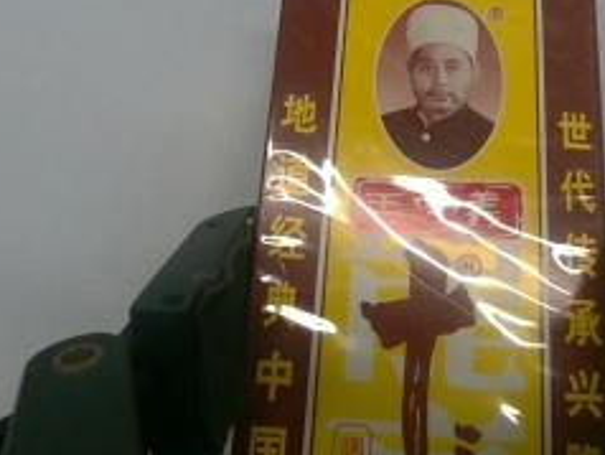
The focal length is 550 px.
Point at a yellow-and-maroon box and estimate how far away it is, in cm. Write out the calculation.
Location: (430, 402)
Edge pixels: (258, 232), (603, 232)
Span in the image = 603 - 258 = 345 px
Actual span ≈ 5.6 cm
Depth = focal length * actual span / span in the image = 550 * 5.6 / 345 = 8.9 cm
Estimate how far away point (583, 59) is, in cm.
9.7
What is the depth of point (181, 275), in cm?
7.5
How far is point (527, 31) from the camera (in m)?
0.098
